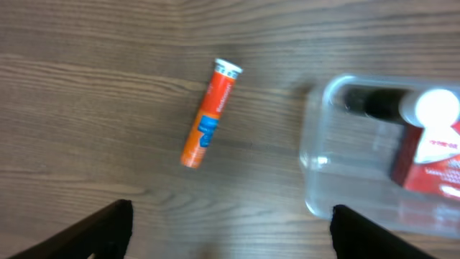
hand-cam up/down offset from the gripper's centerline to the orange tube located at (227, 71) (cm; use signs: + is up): 1.6
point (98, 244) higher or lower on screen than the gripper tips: lower
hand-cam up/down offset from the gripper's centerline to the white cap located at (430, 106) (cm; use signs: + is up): 1.2
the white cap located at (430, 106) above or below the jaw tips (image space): above
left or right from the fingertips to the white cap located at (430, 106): right
